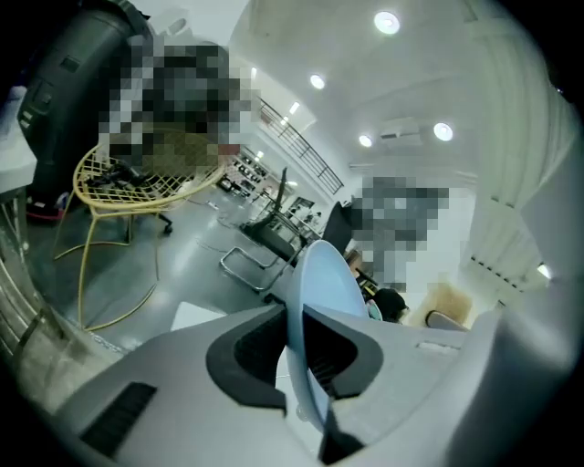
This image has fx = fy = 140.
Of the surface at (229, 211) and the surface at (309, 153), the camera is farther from the surface at (309, 153).
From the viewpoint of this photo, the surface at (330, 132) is 481 centimetres away.
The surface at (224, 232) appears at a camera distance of 167 centimetres.
